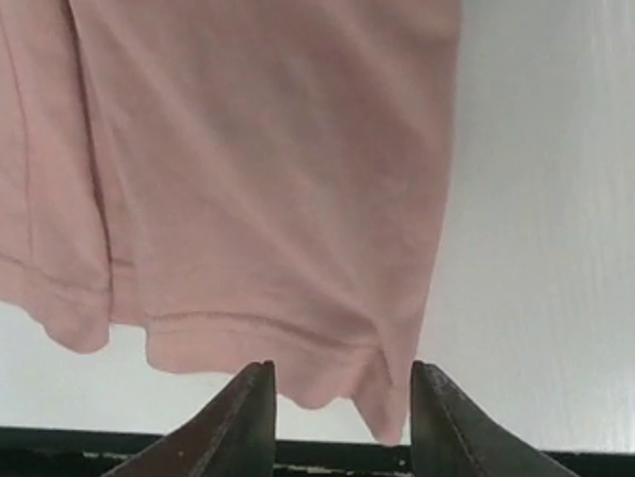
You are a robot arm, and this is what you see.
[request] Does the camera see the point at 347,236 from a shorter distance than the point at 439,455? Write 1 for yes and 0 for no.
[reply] 0
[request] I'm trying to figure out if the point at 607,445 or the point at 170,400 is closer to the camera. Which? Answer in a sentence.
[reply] Of the point at 607,445 and the point at 170,400, nearest the camera position is the point at 607,445.
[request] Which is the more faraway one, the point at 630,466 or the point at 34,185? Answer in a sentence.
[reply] Of the point at 630,466 and the point at 34,185, the one farther from the camera is the point at 34,185.
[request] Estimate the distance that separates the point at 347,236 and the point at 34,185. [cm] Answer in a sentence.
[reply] As the crow flies, the point at 347,236 to the point at 34,185 is 12.3 cm.
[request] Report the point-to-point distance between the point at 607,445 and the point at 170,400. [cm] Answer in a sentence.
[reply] The point at 607,445 and the point at 170,400 sit about 17.2 cm from each other.
